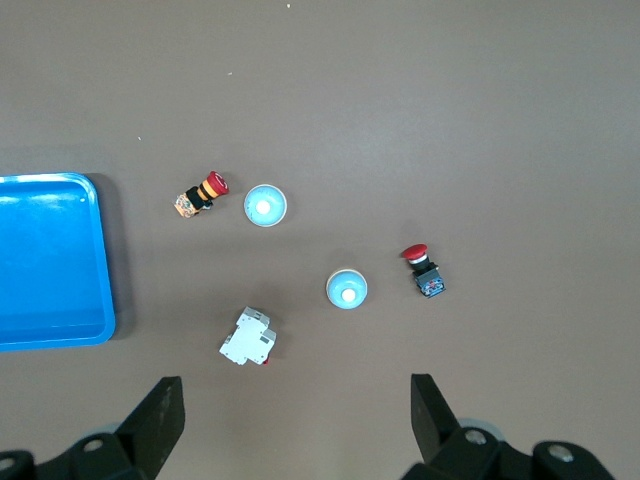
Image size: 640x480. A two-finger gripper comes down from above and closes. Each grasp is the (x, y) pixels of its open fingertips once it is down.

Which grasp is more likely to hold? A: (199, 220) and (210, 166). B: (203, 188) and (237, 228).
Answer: A

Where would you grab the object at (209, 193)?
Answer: [[192, 180], [216, 211]]

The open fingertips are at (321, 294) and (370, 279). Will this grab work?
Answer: Yes

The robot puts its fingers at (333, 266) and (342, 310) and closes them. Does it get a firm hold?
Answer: Yes

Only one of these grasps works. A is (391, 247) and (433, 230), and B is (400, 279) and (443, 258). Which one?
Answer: B

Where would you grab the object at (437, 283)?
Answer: [[406, 276], [439, 261]]

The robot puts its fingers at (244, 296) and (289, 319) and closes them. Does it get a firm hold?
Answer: No

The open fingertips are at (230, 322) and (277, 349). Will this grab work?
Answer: Yes

